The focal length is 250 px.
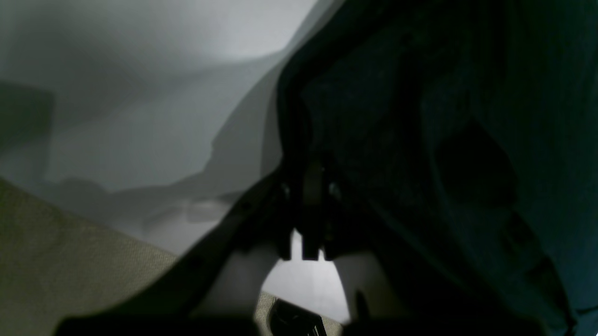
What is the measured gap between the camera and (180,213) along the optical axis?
0.11m

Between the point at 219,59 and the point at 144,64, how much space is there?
28 mm

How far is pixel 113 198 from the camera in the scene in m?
0.10

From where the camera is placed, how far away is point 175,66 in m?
0.10

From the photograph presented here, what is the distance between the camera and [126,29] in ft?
0.30

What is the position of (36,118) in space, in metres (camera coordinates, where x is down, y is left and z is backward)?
(-0.019, 0.097, -0.090)

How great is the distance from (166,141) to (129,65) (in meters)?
0.03

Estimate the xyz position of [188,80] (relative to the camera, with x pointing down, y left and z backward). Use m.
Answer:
(-0.037, 0.047, -0.102)

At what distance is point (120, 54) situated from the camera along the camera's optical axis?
93 millimetres

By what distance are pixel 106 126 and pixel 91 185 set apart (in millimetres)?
25

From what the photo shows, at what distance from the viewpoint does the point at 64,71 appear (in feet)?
0.29

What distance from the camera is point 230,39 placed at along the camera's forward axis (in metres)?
0.10

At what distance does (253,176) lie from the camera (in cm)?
12.0

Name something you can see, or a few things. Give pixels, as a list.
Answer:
- T-shirt (420,117)

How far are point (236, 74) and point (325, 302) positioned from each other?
13.2 centimetres
